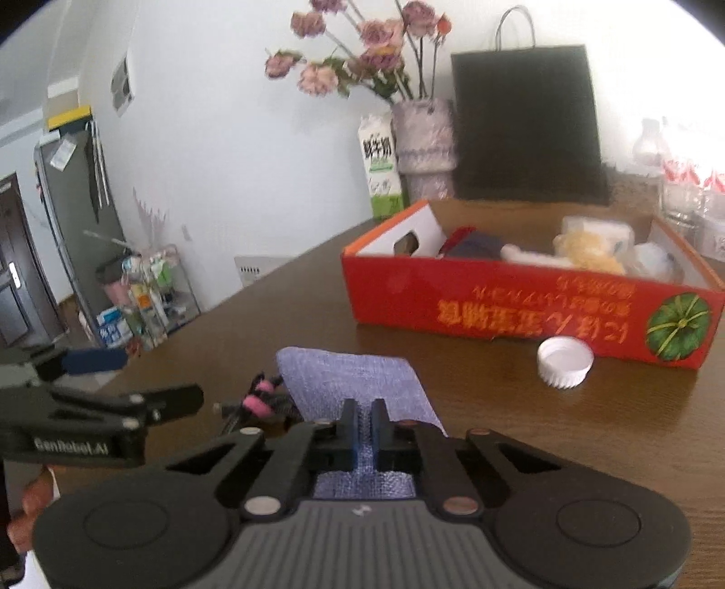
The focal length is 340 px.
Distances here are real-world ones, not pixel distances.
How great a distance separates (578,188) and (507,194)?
13.0cm

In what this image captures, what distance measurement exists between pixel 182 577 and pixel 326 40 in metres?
0.959

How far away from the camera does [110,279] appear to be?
177.3cm

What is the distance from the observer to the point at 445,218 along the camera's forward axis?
445mm

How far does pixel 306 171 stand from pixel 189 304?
3.945ft

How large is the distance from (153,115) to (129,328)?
56.30 inches

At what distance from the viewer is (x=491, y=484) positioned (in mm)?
68

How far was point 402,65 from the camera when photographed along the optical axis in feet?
1.459

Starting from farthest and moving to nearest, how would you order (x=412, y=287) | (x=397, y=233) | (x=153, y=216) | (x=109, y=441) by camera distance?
(x=153, y=216) > (x=397, y=233) > (x=412, y=287) > (x=109, y=441)

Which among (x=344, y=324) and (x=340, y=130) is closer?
(x=344, y=324)

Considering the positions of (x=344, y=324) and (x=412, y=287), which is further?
(x=344, y=324)

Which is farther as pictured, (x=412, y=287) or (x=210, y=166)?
(x=210, y=166)

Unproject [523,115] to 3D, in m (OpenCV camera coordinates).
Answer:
(0.265, -0.352, 0.431)

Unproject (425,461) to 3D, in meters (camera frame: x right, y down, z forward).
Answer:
(0.014, 0.031, 0.073)

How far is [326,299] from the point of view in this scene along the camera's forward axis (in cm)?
38.7

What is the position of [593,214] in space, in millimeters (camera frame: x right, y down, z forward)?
(286, -141, 331)

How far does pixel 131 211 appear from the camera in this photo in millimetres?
1730

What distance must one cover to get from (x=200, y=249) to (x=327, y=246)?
1134mm

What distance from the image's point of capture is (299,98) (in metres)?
0.755

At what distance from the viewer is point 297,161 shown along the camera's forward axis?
2.877 ft

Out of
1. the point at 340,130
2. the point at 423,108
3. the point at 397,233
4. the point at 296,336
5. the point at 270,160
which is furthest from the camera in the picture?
the point at 270,160

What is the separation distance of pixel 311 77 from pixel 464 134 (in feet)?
0.953

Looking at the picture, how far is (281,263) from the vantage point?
1142mm
